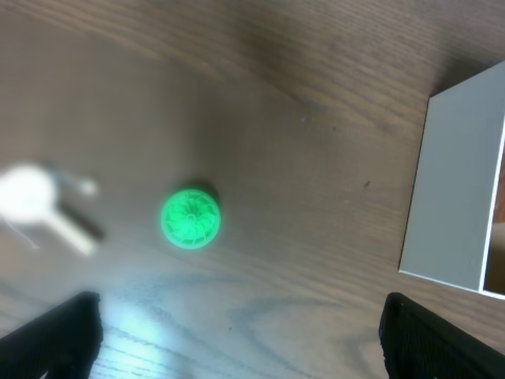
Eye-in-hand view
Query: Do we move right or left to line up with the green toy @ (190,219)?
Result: left
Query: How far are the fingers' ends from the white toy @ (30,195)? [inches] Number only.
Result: 10.7
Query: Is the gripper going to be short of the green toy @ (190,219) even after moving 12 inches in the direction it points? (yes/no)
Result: No.
